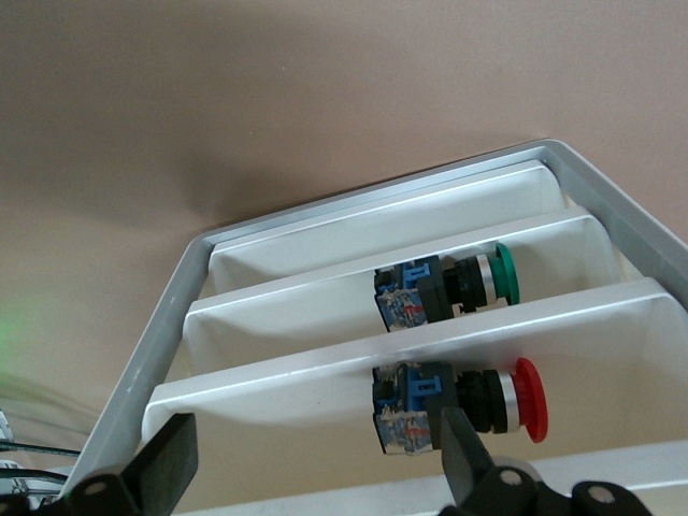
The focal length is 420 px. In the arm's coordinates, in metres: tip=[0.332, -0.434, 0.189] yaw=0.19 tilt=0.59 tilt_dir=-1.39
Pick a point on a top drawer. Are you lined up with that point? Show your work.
Top drawer: pixel (323, 371)
Going straight down, the gripper lands at: (333, 186)
Error right in the picture: about 0.000 m
Error up in the picture: about -0.013 m
Picture right, in the arm's axes = (cos(yaw), sin(yaw)) = (cos(0.19), sin(0.19)) = (0.982, 0.189)
Picture up, in the arm's axes = (-sin(yaw), cos(yaw)) = (-0.189, 0.982)
Move = error right * picture right + error up * picture up = 0.000 * (0.982, 0.189) + (-0.013) * (-0.189, 0.982) = (0.002, -0.013) m
Goal = tip + move = (0.332, -0.434) + (0.002, -0.013) = (0.334, -0.447) m
Length of the move = sqrt(0.002^2 + (-0.013)^2) = 0.013 m
Lined up (within 0.02 m)? 0.013 < 0.02, so yes
